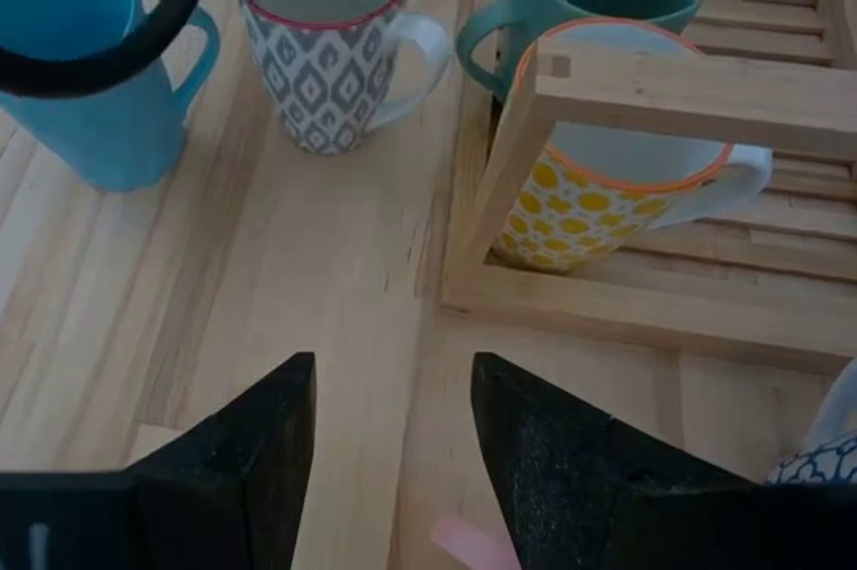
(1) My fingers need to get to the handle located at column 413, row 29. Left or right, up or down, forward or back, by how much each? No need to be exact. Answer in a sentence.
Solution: Shift 2 cm right, 9 cm up and 19 cm forward.
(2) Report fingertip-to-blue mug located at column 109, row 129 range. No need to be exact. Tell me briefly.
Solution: approx 23 cm
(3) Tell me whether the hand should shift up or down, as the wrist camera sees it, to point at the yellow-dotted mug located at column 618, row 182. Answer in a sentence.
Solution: Shift up.
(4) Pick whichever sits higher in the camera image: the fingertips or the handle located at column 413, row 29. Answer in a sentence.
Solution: The handle located at column 413, row 29 is higher in the camera image.
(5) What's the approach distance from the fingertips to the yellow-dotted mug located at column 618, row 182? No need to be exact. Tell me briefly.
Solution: Around 9 cm forward.
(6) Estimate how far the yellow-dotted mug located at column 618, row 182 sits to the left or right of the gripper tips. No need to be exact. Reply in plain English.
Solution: 8 cm right to line up with the yellow-dotted mug located at column 618, row 182.
